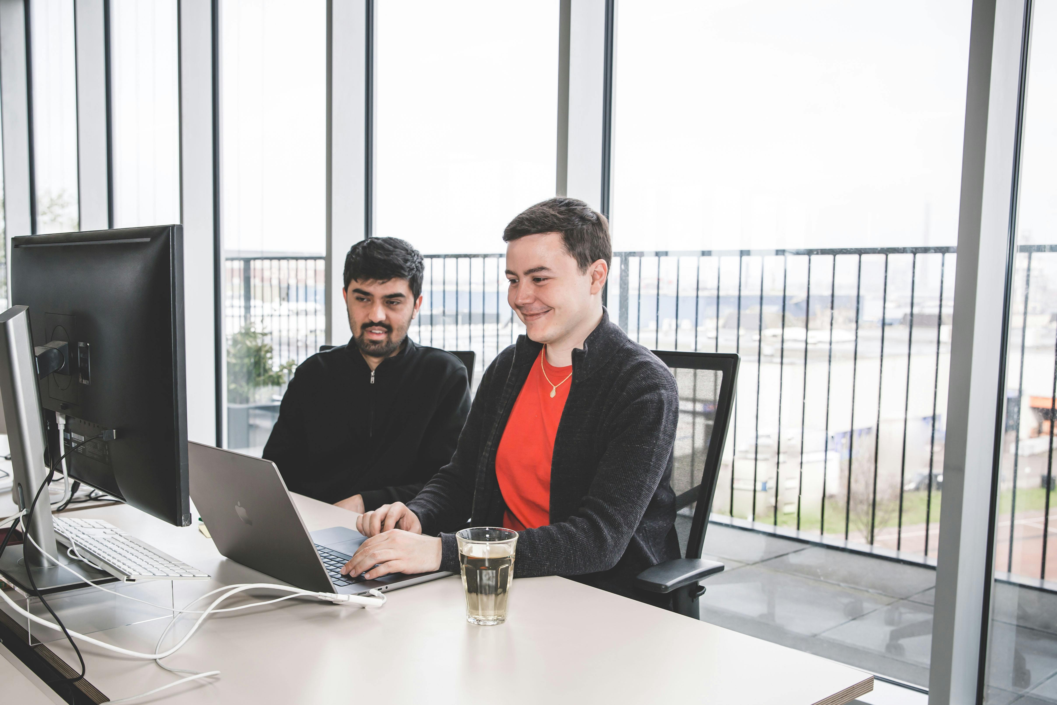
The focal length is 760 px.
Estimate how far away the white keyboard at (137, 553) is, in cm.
114.5
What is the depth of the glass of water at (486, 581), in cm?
98.9
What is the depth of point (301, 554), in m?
1.08
